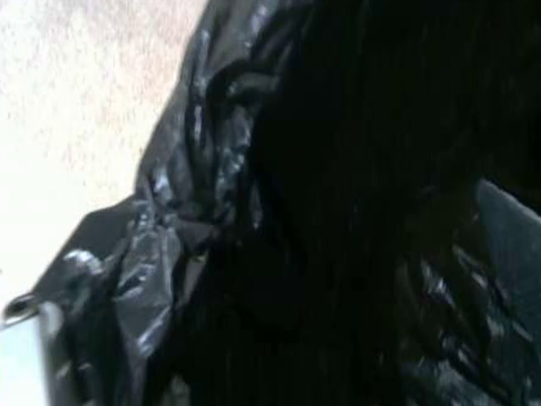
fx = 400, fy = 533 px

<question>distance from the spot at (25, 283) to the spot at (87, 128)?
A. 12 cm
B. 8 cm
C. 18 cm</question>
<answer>A</answer>
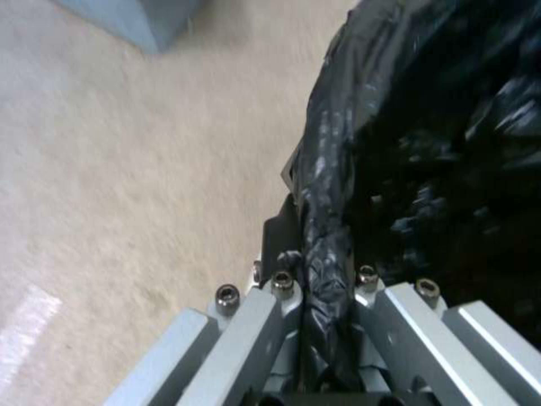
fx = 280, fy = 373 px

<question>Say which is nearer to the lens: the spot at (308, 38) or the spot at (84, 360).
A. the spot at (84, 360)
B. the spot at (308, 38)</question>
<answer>A</answer>
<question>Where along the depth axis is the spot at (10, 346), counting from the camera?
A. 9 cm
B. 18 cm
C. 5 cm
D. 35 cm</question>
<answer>D</answer>
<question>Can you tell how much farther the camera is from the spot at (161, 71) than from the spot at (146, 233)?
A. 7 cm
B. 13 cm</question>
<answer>B</answer>
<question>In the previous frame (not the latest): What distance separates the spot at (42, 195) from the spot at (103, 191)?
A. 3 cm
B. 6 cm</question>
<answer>B</answer>
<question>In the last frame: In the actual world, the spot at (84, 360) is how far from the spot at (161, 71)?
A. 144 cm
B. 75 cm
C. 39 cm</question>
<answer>C</answer>
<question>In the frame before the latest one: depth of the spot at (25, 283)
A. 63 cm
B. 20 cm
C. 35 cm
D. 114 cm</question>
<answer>C</answer>
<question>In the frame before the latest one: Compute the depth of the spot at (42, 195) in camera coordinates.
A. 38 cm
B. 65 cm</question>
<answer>A</answer>
